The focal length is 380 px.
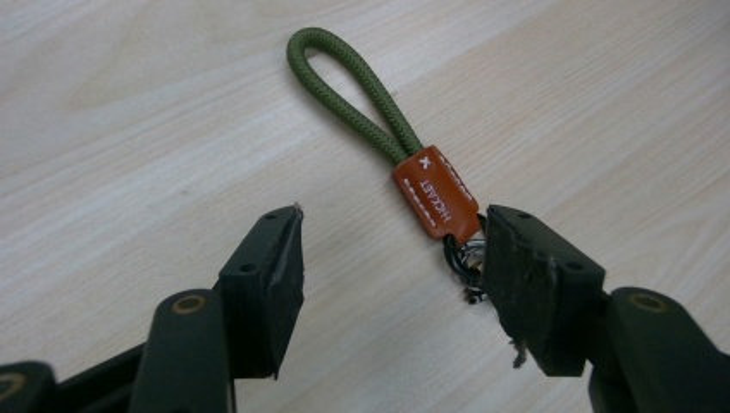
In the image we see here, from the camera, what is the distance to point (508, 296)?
87 mm

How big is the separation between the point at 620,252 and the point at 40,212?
0.233 m

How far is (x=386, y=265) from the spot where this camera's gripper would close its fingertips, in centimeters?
3.8

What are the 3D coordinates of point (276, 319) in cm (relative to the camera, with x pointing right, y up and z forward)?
(-1.8, -2.3, 7.5)

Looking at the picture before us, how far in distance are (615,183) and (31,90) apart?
23.9 cm

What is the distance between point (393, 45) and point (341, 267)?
0.095 metres

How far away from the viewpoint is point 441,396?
14.8 cm

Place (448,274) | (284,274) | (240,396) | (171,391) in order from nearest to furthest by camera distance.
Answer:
1. (171,391)
2. (284,274)
3. (240,396)
4. (448,274)

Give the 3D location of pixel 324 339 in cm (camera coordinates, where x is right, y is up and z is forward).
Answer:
(-1.5, -5.0, 14.1)

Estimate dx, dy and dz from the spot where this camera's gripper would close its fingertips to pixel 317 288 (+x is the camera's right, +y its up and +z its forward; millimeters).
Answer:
(-28, -24, 29)

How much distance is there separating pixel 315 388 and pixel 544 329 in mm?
96

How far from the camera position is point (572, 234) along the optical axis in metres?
0.166

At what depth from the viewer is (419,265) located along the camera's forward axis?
0.151 meters

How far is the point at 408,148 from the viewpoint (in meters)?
0.151

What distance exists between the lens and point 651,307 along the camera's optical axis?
64 millimetres

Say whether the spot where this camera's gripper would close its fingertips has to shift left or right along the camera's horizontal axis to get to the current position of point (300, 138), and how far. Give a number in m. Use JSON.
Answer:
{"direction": "left", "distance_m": 0.035}

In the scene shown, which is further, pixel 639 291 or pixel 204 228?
pixel 204 228

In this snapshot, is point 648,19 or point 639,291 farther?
point 648,19

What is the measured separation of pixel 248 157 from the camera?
0.142 metres

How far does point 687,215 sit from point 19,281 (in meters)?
0.278

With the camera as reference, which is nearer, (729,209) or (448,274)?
(448,274)

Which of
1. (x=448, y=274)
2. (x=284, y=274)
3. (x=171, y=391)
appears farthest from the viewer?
(x=448, y=274)

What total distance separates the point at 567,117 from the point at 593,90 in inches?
0.82

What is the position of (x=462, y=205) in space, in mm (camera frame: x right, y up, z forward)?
(38, 0, 147)

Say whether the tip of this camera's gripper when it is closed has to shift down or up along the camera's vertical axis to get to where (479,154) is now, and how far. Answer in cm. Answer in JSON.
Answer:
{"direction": "up", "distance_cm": 3.0}

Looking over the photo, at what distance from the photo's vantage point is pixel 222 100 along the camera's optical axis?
14.2cm

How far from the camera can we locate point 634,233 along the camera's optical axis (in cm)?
17.2
